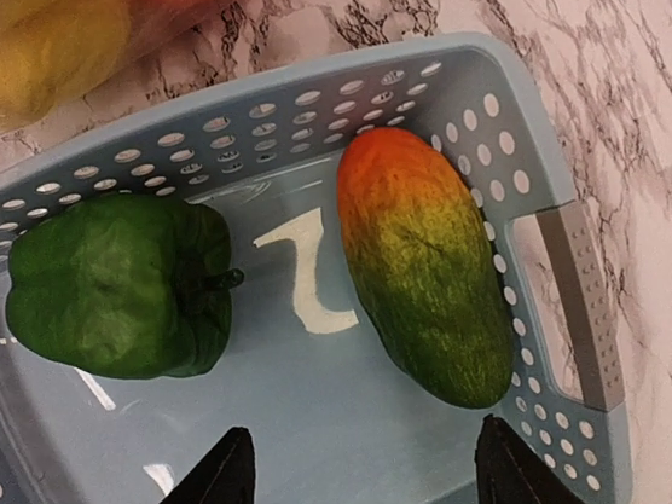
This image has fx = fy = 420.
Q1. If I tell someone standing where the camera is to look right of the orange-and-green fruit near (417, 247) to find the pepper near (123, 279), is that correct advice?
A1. no

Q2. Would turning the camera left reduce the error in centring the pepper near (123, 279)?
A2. yes

